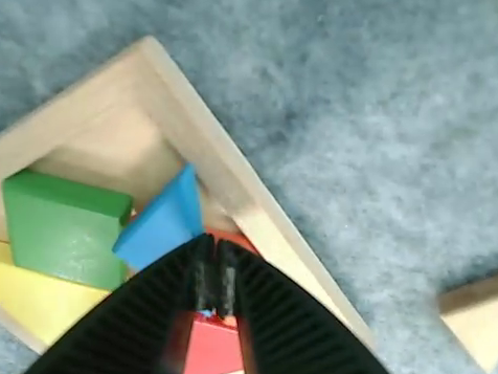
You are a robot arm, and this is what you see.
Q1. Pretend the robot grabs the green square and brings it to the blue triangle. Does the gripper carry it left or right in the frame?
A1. right

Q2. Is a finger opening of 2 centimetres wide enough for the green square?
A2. nope

